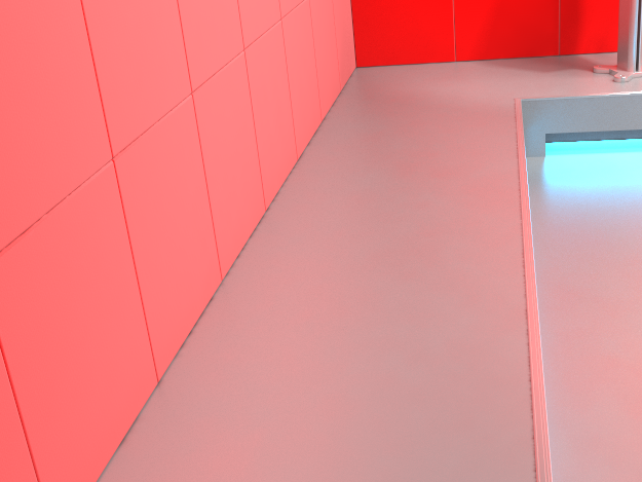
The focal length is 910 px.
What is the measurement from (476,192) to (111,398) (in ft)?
4.85

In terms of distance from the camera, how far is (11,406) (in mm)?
1364

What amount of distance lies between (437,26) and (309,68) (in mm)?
1203

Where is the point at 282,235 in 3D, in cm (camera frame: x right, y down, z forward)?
(-11, -1, 264)

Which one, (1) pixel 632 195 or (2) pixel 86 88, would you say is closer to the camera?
(2) pixel 86 88

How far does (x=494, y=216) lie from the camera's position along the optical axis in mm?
2620

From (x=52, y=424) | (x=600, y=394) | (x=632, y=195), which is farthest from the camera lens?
(x=632, y=195)

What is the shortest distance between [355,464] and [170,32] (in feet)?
3.45

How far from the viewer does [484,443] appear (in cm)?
163

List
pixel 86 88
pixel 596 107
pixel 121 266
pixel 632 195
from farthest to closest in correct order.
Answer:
pixel 596 107 → pixel 632 195 → pixel 121 266 → pixel 86 88

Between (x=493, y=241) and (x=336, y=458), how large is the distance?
3.34 ft

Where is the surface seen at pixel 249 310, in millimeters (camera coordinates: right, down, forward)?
(-175, 170, 2216)

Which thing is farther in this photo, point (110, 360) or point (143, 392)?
point (143, 392)

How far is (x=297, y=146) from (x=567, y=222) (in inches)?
39.0

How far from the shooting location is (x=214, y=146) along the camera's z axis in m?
2.35

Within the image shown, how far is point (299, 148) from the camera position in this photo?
3.32 metres

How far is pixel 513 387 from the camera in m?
1.78

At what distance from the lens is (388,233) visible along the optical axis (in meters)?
2.58

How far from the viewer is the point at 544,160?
12.5 feet

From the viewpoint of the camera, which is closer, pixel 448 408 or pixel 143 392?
pixel 448 408

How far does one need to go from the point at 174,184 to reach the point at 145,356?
1.35 ft

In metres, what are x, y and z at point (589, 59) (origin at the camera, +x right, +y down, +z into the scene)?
(1.27, -0.86, 4.32)

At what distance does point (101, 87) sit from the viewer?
1701 mm
